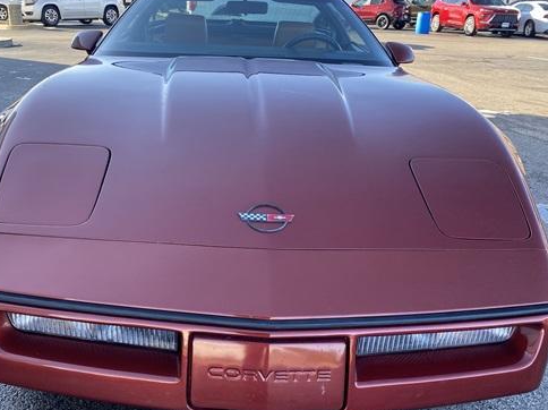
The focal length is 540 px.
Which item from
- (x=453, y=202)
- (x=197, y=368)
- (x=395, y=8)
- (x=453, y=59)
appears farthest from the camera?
(x=395, y=8)

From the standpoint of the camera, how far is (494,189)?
1.63 metres

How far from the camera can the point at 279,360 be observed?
1.27m

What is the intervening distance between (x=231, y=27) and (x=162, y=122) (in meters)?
1.39

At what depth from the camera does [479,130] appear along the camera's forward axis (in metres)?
1.83

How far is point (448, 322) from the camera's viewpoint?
1.36 m

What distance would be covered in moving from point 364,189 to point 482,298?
415 mm

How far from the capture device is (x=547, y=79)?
10.1 metres

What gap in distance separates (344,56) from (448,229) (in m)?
1.51

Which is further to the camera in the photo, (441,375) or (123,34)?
(123,34)

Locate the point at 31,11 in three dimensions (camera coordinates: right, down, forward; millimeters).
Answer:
(-8753, -6954, 19382)

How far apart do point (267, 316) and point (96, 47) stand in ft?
6.63

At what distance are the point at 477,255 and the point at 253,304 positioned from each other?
0.61 metres

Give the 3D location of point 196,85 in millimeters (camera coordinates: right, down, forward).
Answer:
(-280, -428, 1959)

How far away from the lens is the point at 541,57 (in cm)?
1432

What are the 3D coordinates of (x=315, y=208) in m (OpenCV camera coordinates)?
(0.11, 0.01, 1.46)

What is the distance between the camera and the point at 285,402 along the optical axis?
51.2 inches

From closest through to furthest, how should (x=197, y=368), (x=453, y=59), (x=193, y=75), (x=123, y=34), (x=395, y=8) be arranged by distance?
1. (x=197, y=368)
2. (x=193, y=75)
3. (x=123, y=34)
4. (x=453, y=59)
5. (x=395, y=8)

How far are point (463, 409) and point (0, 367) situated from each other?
1.52 meters

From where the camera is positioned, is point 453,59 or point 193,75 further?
point 453,59

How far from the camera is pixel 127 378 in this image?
1297 millimetres

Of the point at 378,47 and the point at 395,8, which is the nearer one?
the point at 378,47

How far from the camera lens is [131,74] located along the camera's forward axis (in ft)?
6.95
